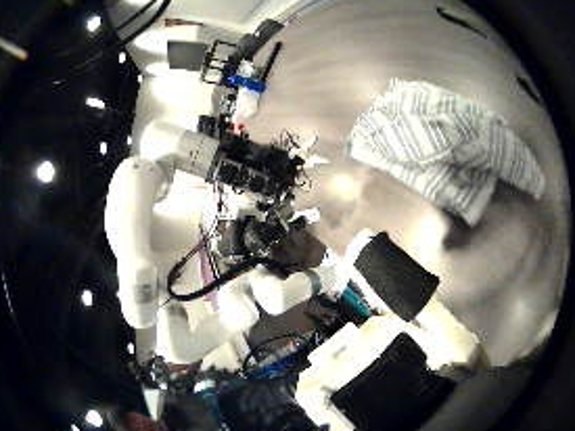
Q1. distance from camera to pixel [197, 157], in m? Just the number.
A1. 0.231

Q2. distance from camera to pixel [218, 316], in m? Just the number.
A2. 0.318

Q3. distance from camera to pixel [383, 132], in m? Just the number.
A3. 0.273

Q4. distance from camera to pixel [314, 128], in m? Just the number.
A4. 0.547

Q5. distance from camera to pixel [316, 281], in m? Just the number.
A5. 0.485

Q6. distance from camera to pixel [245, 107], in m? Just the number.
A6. 0.897

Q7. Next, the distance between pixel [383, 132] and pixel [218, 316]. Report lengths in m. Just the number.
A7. 0.552

